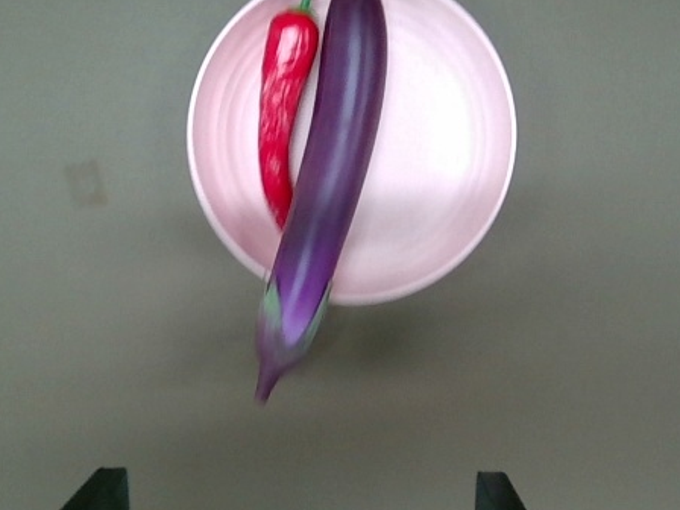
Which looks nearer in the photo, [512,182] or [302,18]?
[302,18]

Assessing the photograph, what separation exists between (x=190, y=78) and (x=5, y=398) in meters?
0.25

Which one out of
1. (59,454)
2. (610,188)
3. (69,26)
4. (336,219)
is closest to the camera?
(336,219)

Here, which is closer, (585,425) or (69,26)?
(69,26)

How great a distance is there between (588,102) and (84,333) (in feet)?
1.20

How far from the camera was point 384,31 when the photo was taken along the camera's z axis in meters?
0.34

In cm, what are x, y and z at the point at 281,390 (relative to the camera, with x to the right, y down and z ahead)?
(-4.0, 9.4, 40.7)

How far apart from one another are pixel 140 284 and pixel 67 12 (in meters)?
0.17

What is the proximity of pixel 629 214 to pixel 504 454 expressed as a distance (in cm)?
18.8

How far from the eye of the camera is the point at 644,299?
400 mm

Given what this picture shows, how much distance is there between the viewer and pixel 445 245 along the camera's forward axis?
37.7 centimetres

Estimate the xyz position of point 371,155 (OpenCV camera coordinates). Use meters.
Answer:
(0.018, -0.058, 0.346)

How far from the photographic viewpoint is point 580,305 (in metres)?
0.40

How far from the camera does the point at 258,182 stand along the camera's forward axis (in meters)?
0.38

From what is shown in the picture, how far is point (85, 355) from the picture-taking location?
0.40m

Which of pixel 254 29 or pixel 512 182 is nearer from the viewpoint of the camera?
pixel 254 29

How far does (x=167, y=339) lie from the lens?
0.40m

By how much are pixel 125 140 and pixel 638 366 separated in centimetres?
37.9

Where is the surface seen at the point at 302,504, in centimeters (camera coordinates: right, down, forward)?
(-2.7, 18.1, 42.3)

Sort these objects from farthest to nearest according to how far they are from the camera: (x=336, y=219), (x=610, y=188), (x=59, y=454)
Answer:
1. (x=59, y=454)
2. (x=610, y=188)
3. (x=336, y=219)

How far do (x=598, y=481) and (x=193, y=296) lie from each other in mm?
319

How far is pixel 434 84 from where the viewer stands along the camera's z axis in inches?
14.42

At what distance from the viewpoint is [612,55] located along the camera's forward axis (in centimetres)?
37.1
